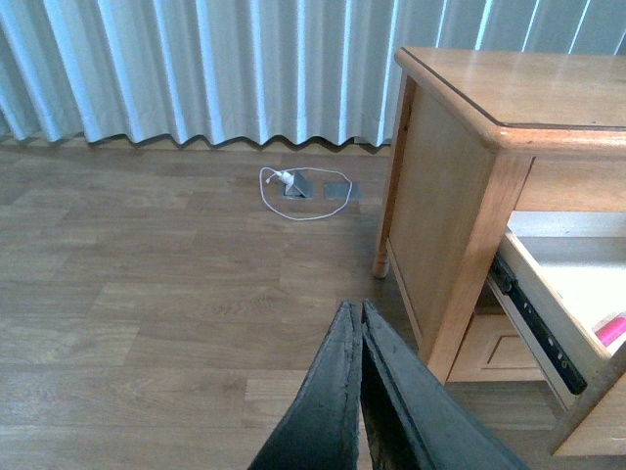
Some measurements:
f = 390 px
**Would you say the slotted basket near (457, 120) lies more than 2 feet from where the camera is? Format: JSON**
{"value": null}

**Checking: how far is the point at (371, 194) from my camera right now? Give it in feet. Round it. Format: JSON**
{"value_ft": 4}

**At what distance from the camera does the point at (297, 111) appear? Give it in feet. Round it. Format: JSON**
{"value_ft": 5}

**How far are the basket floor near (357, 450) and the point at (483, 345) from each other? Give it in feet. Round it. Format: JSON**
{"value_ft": null}

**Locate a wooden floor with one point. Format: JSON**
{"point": [148, 293]}

